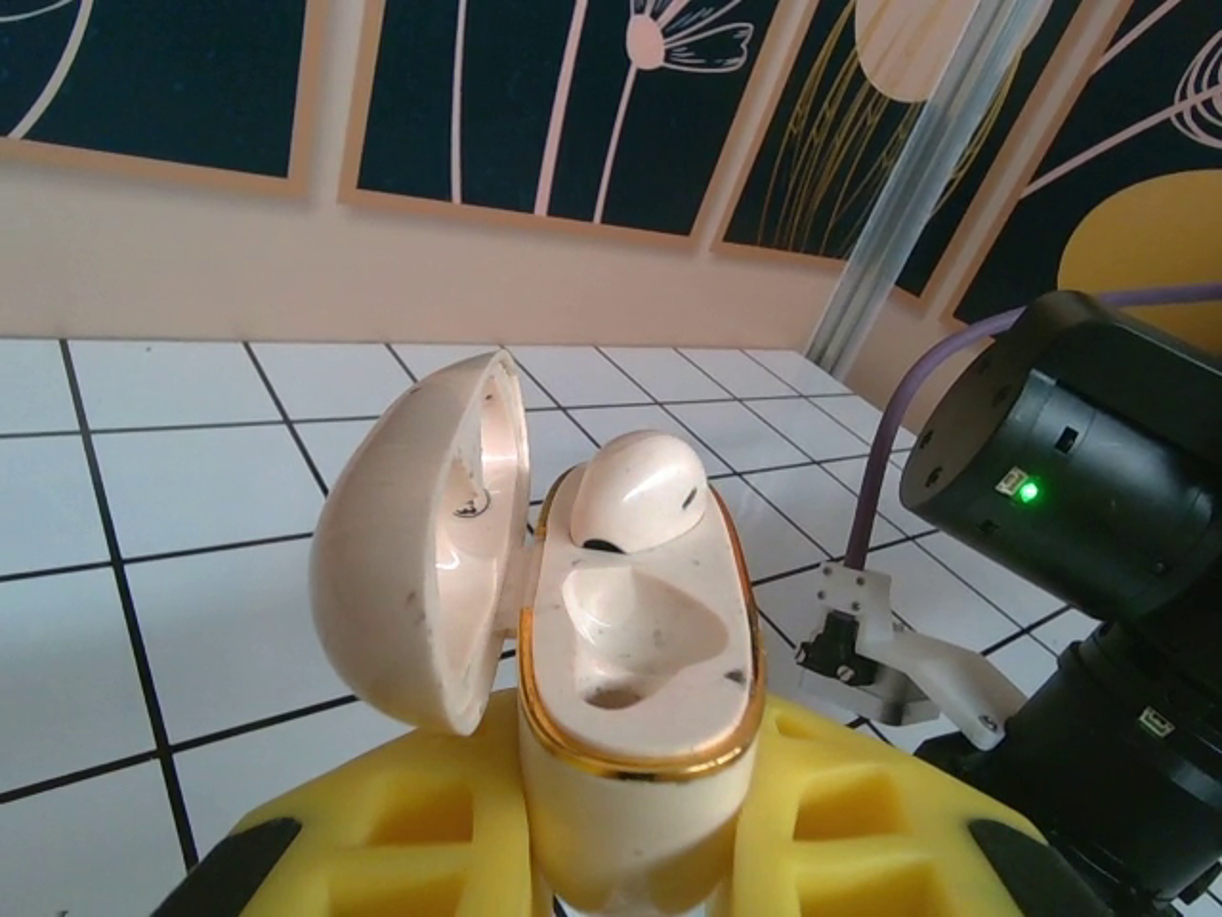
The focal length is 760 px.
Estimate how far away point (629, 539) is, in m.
0.081
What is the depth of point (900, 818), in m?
0.064
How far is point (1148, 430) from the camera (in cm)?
17.6
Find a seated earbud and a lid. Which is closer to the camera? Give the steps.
Seated earbud: at (642, 495), depth ≈ 8.2 cm
Lid: at (422, 524), depth ≈ 5.9 cm
Compare the depths: 5.9 < 8.2
Answer: lid
